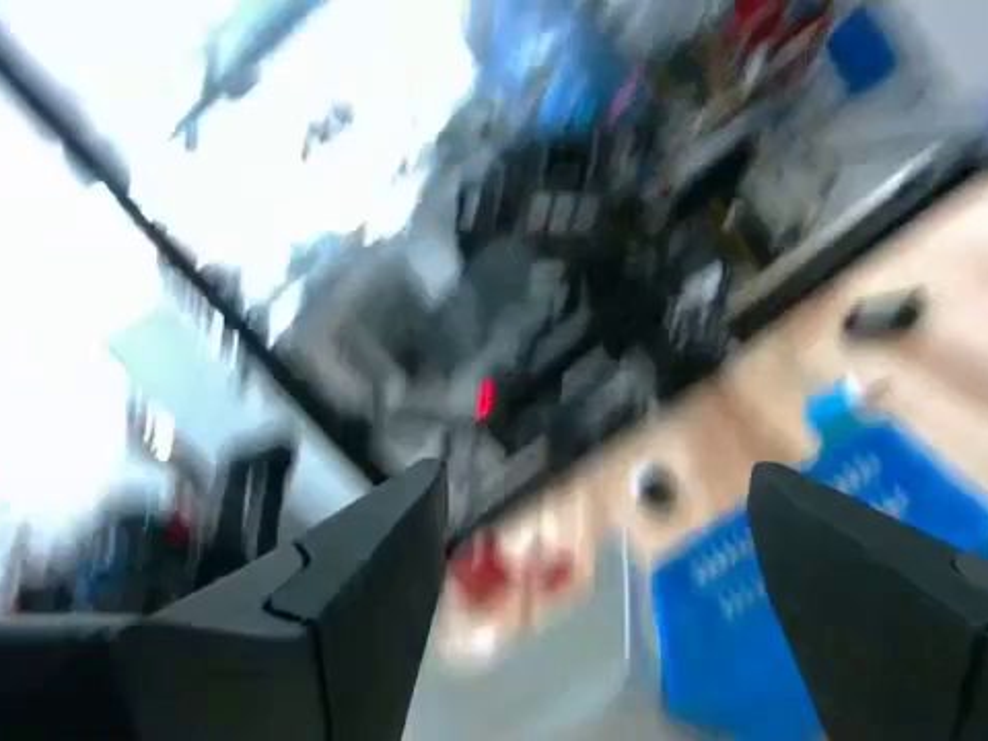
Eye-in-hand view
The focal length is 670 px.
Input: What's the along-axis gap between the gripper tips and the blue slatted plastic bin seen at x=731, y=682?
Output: The blue slatted plastic bin seen at x=731, y=682 is 13.0 cm ahead.
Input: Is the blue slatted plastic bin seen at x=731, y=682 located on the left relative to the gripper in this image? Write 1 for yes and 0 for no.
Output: 0
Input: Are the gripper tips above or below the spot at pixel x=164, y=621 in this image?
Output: The gripper tips appear above the spot at pixel x=164, y=621 in the image.
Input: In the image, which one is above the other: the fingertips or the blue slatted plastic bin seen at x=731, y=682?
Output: In the image, the fingertips are above the blue slatted plastic bin seen at x=731, y=682.
